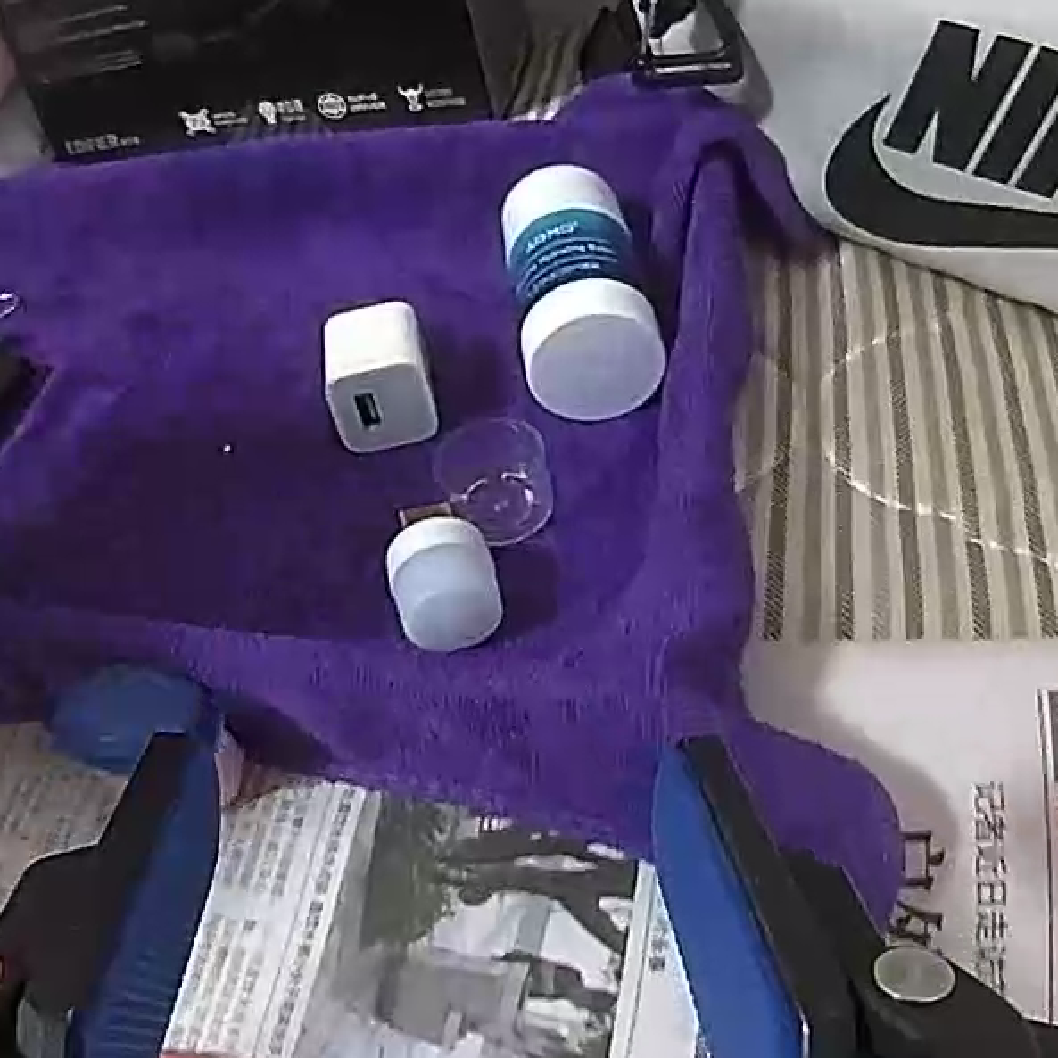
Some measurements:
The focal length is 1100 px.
Question: If a flashlight at the white charger plug were aimed straight at the white cap at column 596, row 359, which way across the photo would its beam point, right or left?
Answer: right

Question: If every pixel's x is replaced by the image width minus x, which side of the white cap at column 596, row 359 does the white charger plug land on, right or left?
Answer: right

